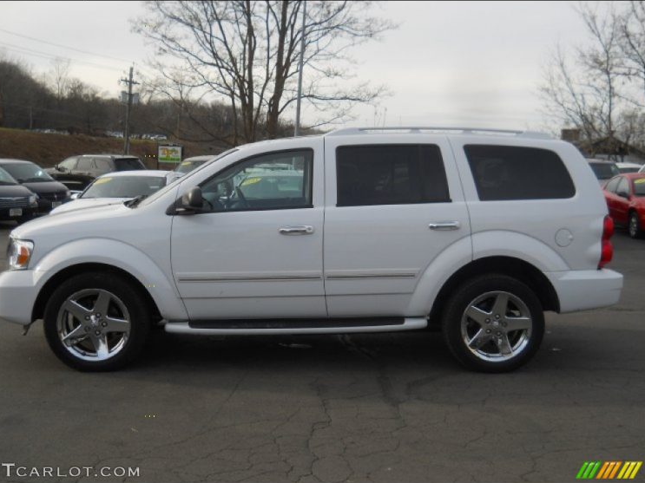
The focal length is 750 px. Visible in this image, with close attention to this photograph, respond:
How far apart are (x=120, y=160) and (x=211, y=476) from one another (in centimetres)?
2125

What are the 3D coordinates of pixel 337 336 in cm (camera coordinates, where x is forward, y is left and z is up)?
(706, -14, -90)

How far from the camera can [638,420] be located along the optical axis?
15.9 ft

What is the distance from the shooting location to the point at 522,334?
19.0 feet

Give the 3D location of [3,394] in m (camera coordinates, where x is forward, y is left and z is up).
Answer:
(5.27, 2.26, -1.09)

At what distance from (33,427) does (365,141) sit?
3157 mm

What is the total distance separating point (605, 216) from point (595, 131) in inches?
1344

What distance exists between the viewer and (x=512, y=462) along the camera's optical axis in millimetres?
4153

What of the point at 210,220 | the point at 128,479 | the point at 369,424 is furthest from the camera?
the point at 210,220

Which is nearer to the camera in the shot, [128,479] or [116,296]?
[128,479]

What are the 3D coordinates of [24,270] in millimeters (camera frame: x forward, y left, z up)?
(5750, 2300, -228)

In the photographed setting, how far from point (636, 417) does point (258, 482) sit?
2.59 m

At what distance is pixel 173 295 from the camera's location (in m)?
5.70

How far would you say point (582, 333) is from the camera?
23.8ft

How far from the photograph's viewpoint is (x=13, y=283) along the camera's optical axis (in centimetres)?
572

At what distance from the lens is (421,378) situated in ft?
18.8

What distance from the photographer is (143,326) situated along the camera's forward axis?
18.8 feet

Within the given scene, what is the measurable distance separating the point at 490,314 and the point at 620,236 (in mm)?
12354

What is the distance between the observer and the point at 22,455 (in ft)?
13.8

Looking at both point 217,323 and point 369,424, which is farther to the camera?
point 217,323

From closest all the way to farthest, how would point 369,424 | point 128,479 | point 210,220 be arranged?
point 128,479 < point 369,424 < point 210,220

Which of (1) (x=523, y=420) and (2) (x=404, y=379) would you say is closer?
(1) (x=523, y=420)

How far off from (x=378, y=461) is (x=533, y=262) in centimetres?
229
